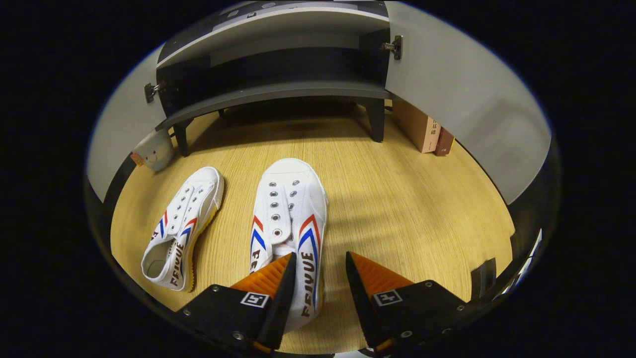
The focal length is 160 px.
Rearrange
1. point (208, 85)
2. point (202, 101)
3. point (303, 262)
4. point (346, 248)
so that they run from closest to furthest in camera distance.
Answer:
1. point (303, 262)
2. point (346, 248)
3. point (202, 101)
4. point (208, 85)

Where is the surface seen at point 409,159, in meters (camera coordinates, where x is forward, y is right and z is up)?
(0.261, 0.170, 0.049)

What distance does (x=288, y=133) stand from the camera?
0.320 metres

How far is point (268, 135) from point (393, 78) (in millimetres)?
276

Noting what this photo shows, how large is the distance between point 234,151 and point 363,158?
252 millimetres

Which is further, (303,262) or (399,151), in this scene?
(399,151)

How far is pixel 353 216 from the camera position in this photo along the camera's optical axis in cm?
19.0

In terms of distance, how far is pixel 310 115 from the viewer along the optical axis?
1.245ft

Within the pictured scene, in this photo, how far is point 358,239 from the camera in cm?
16.8

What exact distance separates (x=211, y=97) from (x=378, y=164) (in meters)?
0.379

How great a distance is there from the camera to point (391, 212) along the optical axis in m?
0.190

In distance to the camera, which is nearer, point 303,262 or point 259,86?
point 303,262

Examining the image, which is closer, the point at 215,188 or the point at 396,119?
the point at 215,188

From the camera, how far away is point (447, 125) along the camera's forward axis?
0.108 metres

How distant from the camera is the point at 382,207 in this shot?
19.6 centimetres

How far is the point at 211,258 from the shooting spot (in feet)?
0.470

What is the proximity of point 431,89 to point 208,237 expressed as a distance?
343 millimetres

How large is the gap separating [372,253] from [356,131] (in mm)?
274

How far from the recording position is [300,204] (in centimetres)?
15.7

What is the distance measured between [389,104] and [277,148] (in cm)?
44.4

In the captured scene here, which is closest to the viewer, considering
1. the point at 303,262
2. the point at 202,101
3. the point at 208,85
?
the point at 303,262

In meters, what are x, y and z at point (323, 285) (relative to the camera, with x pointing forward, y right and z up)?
(0.133, 0.005, -0.121)

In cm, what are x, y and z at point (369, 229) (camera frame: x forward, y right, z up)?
(17.6, 6.1, -6.4)
